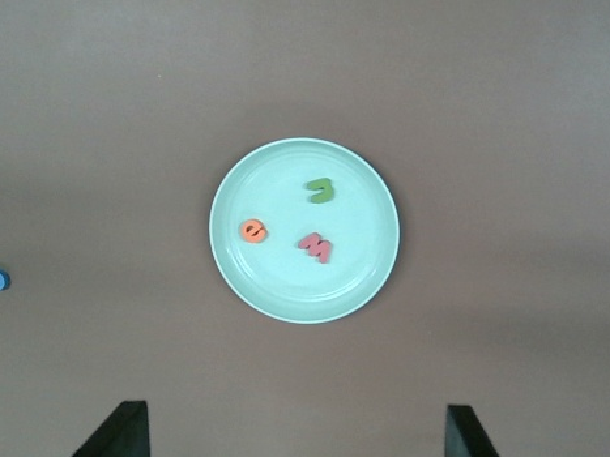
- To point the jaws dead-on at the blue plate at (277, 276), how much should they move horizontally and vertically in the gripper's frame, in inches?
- The gripper should go 1.9 in left and 1.4 in down.
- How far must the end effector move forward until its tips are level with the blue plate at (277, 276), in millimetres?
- Around 396 mm to go.
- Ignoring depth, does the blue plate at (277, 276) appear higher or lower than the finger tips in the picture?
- The blue plate at (277, 276) is higher in the picture.
